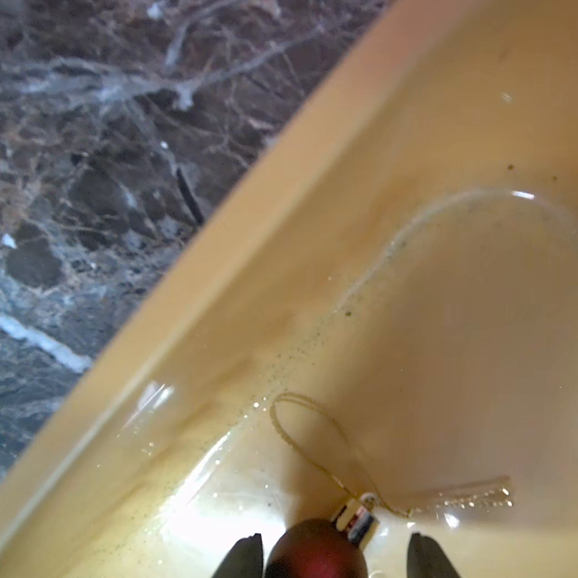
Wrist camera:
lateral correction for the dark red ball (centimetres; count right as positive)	-0.4
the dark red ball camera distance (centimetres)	9.4
